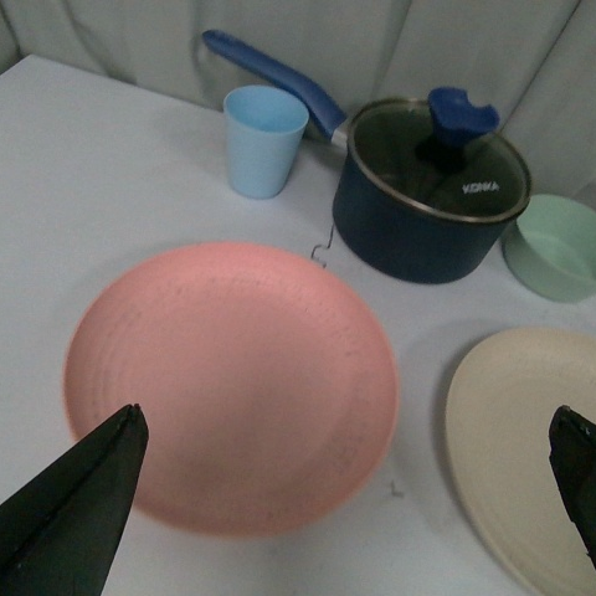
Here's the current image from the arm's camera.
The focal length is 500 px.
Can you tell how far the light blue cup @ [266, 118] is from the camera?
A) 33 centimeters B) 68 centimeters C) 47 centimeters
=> C
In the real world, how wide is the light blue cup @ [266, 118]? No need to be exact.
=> 6 centimeters
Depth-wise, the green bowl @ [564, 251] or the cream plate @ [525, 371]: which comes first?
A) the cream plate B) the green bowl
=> A
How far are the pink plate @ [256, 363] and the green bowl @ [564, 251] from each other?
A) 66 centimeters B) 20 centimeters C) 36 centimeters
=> C
